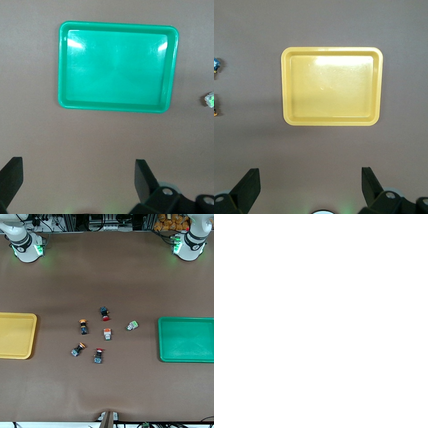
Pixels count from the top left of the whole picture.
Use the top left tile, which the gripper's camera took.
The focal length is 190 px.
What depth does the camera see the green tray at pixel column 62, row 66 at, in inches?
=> 22 inches
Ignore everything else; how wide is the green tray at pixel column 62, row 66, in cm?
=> 34 centimeters
